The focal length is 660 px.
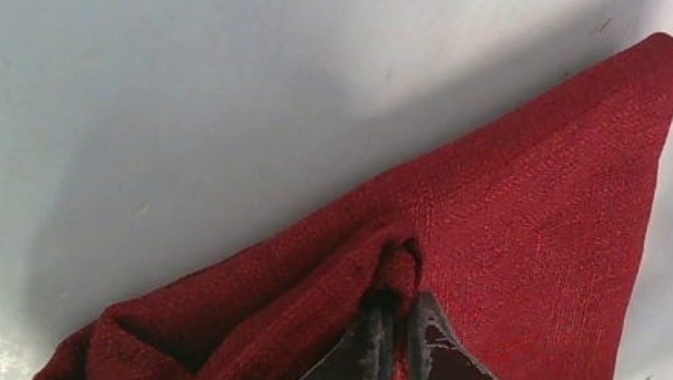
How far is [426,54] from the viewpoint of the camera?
13.2 centimetres

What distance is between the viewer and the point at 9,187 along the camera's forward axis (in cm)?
9.8

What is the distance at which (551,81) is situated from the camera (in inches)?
6.34

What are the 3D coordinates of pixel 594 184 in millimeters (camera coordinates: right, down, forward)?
(69, -1, 169)

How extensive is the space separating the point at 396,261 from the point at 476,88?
0.043 metres

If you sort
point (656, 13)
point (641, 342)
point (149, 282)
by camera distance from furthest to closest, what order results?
point (641, 342), point (656, 13), point (149, 282)

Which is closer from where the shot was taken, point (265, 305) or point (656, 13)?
point (265, 305)

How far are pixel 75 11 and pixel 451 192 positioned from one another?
81 mm

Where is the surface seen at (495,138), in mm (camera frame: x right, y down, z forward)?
(36, -11, 146)

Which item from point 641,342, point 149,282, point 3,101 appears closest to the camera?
point 3,101

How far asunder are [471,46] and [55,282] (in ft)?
0.295

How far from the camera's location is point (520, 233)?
0.537 feet

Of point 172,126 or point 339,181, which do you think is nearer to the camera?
point 172,126

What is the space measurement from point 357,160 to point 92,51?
57mm

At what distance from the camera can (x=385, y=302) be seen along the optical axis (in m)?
0.129

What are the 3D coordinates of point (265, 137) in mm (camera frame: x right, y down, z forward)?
(-12, -9, 119)

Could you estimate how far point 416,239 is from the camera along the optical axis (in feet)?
0.466

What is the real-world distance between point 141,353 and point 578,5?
12.0 cm

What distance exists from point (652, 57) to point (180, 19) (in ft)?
0.383

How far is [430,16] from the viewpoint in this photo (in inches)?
4.98

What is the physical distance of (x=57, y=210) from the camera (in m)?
0.104

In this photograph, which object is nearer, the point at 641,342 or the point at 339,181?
the point at 339,181

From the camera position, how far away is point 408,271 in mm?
139
